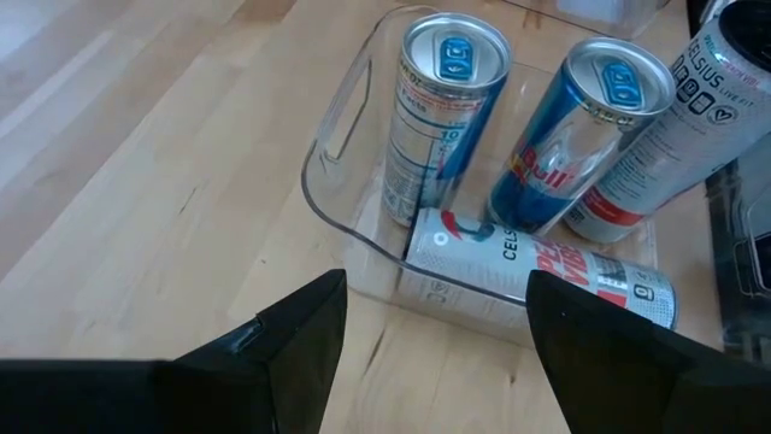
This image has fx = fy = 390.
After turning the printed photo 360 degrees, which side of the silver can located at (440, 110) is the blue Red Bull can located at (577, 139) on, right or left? right
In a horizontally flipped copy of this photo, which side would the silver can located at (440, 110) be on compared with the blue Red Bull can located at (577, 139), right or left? right
